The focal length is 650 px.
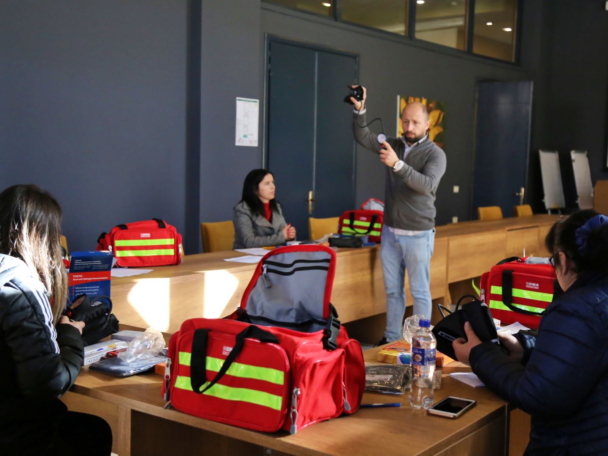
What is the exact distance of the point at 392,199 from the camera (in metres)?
4.30

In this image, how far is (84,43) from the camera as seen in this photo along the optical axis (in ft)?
16.2

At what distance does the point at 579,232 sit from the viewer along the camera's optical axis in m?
1.66

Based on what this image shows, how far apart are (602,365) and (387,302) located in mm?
2872

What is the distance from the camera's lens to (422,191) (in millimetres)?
4155

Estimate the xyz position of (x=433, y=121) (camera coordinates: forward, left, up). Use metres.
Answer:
(8.50, -1.69, 1.39)

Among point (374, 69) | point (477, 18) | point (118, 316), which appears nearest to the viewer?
point (118, 316)

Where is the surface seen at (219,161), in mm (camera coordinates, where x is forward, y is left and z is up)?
(5829, 758, 600)

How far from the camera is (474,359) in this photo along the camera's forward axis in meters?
1.88

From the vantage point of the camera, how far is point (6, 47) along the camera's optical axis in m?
4.50

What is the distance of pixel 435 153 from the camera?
13.9 ft

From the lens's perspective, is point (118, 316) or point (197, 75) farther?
point (197, 75)

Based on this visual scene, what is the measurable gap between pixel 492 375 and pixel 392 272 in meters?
2.60

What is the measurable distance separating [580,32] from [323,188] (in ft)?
18.9

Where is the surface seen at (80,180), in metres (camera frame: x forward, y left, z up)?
(5.03, 1.73, 0.37)

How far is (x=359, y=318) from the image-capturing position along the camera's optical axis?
14.9 feet

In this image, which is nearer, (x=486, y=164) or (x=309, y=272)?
(x=309, y=272)

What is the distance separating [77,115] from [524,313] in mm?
3708

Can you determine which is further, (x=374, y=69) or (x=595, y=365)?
(x=374, y=69)

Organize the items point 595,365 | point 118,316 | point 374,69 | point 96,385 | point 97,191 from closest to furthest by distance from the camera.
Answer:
point 595,365, point 96,385, point 118,316, point 97,191, point 374,69

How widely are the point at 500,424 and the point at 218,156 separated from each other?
174 inches

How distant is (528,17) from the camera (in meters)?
10.0

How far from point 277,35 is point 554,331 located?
5.29m
